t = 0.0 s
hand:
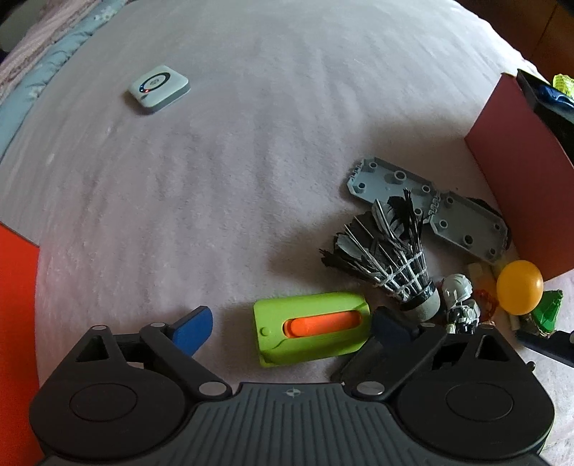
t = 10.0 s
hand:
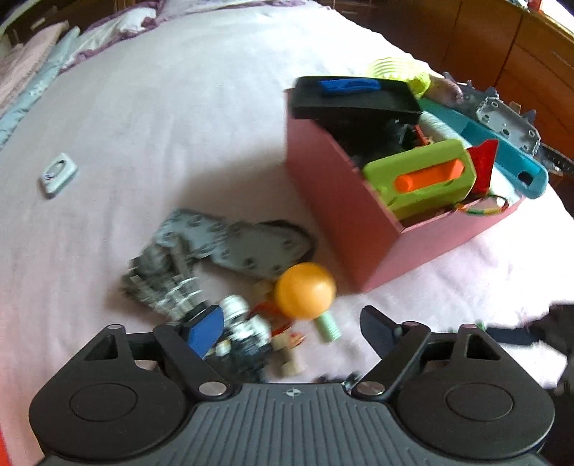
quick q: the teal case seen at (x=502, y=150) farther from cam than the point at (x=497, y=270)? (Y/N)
N
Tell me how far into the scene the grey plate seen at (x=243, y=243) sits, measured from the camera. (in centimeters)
22 centimeters
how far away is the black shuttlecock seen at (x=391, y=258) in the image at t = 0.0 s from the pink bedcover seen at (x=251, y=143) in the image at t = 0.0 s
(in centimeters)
15 centimeters
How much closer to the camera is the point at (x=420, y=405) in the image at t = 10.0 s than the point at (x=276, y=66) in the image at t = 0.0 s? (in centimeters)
21 centimeters
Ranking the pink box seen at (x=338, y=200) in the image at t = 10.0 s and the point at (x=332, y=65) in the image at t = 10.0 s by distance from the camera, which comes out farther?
The point at (x=332, y=65) in the image at t = 10.0 s
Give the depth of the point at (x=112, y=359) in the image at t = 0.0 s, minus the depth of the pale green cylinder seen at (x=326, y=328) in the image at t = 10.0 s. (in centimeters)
-13 centimeters
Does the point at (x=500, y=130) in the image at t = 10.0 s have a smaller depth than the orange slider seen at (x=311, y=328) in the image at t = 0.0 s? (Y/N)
N
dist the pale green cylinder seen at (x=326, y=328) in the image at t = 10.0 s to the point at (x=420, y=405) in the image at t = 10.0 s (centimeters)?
15 centimeters
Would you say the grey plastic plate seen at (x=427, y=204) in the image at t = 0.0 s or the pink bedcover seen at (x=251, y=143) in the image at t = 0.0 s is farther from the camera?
The pink bedcover
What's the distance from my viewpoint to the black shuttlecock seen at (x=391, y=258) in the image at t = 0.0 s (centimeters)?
15 centimeters
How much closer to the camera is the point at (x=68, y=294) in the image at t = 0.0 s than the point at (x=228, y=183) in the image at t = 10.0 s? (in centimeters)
10 centimeters
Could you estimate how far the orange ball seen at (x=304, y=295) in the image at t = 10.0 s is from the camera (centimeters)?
17 centimeters
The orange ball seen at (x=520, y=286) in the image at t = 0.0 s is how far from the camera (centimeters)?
13 centimeters
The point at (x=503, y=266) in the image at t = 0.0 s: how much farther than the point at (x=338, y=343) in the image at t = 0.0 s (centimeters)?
3 centimeters
